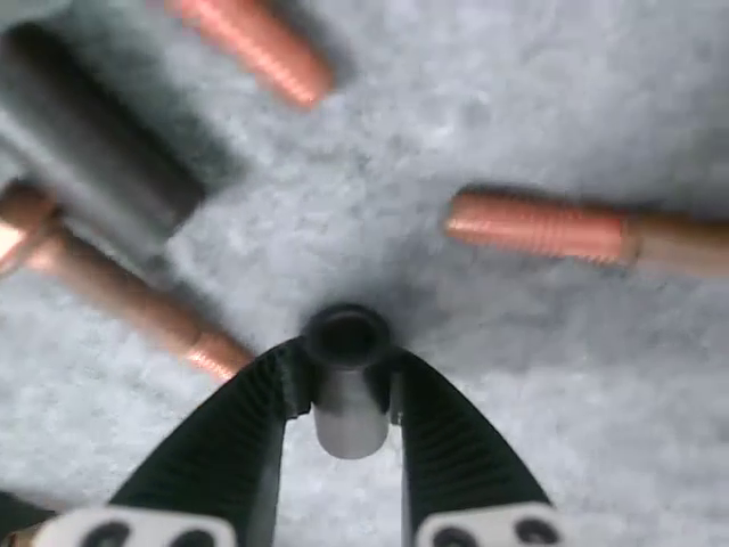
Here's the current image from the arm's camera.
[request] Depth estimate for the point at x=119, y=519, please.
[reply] 0.072 m
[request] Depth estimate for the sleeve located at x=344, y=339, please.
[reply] 0.112 m
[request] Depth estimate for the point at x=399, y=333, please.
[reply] 0.117 m
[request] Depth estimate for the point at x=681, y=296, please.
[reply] 0.101 m
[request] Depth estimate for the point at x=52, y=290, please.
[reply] 0.121 m
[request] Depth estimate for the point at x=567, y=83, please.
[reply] 0.076 m
